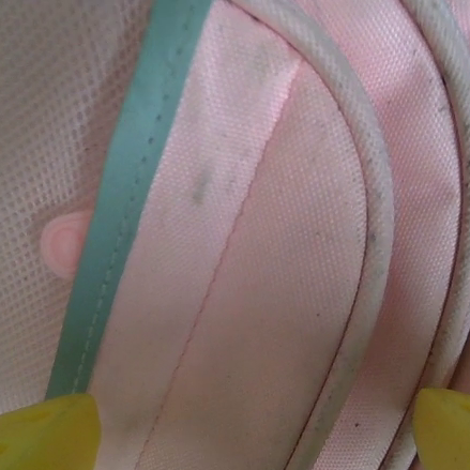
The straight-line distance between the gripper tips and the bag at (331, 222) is 4.6 centimeters.
